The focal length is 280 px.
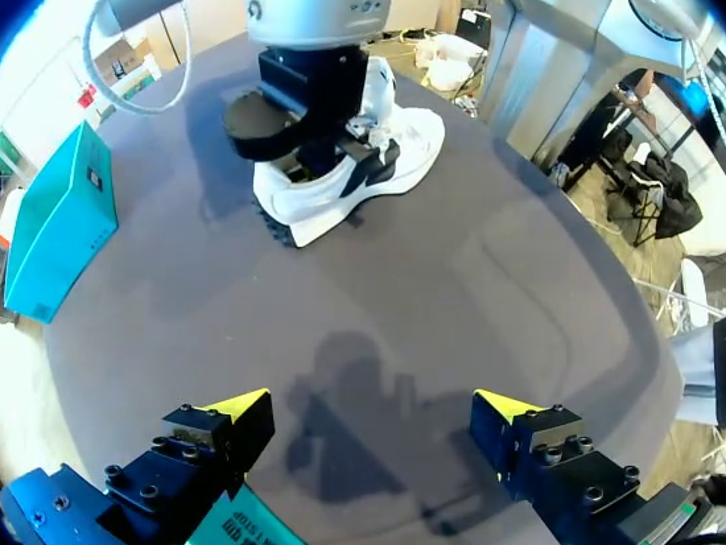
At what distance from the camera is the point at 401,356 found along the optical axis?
29.2 centimetres

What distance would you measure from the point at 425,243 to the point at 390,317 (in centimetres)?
10.5

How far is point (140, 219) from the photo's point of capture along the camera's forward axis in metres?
0.36

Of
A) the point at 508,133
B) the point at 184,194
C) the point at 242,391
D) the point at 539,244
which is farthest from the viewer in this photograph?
the point at 508,133

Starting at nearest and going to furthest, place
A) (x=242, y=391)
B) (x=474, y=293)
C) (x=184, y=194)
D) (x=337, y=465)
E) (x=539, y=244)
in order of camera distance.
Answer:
(x=337, y=465) → (x=242, y=391) → (x=474, y=293) → (x=539, y=244) → (x=184, y=194)

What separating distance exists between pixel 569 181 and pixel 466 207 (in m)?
1.19

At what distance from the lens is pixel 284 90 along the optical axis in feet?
0.56

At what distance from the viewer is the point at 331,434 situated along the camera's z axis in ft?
0.85

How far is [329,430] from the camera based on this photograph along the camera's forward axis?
10.30 inches

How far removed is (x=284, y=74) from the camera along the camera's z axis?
0.16 meters

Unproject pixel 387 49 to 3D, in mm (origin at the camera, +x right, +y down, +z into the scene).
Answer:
(194, -2046, 1943)

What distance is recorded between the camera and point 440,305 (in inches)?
12.33

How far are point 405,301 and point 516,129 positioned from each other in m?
0.68

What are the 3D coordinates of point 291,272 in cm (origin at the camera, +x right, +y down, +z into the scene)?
(-8.6, 0.0, 32.7)

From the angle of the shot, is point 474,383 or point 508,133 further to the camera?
point 508,133

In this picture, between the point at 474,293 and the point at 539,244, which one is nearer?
the point at 474,293

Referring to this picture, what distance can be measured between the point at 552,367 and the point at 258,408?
0.35m

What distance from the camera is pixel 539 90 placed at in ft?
1.61

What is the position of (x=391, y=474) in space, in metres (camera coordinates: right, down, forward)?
(0.029, 0.217, 0.243)

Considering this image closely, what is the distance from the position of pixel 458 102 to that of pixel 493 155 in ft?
2.94

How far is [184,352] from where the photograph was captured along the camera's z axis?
0.945 ft

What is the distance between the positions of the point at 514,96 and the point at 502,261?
555 millimetres

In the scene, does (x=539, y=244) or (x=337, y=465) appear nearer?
(x=337, y=465)
